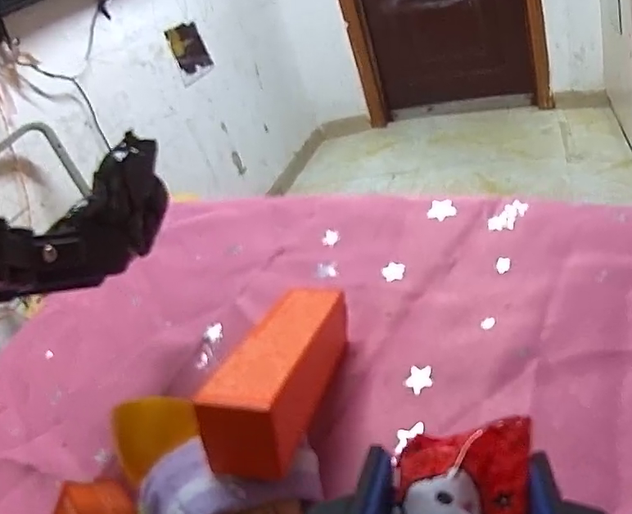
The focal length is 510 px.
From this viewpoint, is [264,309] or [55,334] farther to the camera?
[55,334]

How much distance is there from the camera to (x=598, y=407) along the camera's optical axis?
0.14 meters

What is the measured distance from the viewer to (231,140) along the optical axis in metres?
1.94

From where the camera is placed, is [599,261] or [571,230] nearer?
[599,261]

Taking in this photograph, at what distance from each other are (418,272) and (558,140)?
1.97 m

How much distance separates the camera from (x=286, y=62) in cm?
236.9

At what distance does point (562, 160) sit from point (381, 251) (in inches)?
69.53

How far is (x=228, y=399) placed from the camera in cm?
12.9

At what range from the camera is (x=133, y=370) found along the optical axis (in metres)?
0.25

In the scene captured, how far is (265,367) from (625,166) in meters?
1.87

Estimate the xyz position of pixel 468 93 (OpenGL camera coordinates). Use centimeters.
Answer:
(70.5, 83.0, -233.8)

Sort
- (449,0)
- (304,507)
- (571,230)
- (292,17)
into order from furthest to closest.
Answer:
(292,17) → (449,0) → (571,230) → (304,507)

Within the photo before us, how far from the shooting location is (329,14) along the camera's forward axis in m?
2.28

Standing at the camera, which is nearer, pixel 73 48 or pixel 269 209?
pixel 269 209

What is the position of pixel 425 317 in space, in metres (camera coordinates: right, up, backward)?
(0.045, -0.025, -0.203)

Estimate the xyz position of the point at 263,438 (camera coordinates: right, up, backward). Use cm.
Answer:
(-1.5, -4.6, -12.6)

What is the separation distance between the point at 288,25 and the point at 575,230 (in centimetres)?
246.0

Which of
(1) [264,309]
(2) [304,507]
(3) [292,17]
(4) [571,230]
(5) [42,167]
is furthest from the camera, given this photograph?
(3) [292,17]

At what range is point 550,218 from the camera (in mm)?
227

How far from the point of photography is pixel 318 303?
0.19m

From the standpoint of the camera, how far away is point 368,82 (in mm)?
2415

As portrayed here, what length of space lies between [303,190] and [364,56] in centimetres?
74.5

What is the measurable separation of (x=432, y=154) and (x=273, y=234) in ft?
6.25
